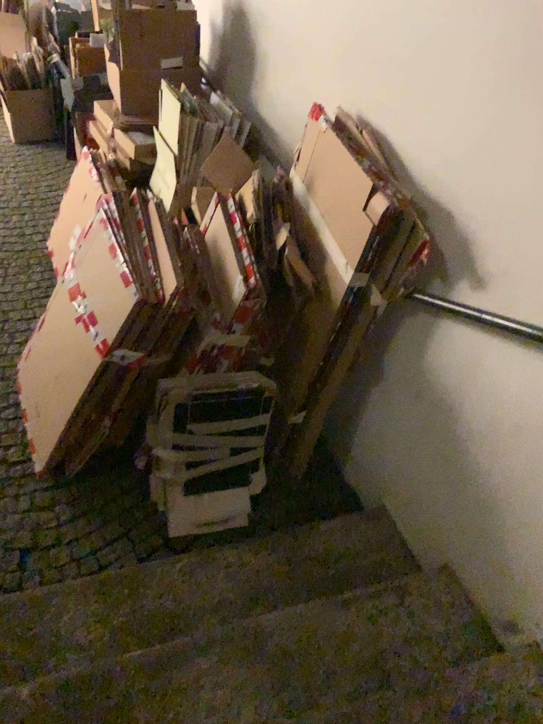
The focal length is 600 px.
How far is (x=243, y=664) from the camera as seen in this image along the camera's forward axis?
156 cm

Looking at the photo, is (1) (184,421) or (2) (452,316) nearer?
(2) (452,316)

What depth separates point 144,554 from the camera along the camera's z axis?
2.05 metres

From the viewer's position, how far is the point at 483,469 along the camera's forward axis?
160 centimetres

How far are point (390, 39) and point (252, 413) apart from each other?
4.07ft

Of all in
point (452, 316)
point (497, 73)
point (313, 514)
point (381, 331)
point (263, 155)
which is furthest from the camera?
point (263, 155)

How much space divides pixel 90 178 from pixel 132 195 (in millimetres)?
576

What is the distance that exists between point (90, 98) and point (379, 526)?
2723 mm

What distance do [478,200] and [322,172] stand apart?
0.58m

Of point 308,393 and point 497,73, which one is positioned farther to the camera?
point 308,393

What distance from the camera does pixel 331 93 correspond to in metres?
2.05

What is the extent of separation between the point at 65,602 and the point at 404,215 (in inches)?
58.4

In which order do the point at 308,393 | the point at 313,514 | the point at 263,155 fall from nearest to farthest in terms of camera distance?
the point at 308,393 → the point at 313,514 → the point at 263,155

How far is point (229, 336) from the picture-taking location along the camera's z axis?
76.1 inches

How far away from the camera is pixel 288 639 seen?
5.33 feet

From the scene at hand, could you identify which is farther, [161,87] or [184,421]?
[161,87]

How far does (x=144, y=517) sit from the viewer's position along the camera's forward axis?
2154 mm

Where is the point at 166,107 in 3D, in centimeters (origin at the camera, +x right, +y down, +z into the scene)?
(-44, -105, 255)

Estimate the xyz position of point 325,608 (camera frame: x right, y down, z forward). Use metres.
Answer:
(0.16, 0.72, 1.70)

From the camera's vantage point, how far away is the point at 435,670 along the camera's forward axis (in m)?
1.57

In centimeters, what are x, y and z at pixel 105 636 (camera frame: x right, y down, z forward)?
(-46, 78, 166)

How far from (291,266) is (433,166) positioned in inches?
22.0

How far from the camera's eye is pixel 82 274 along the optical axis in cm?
203
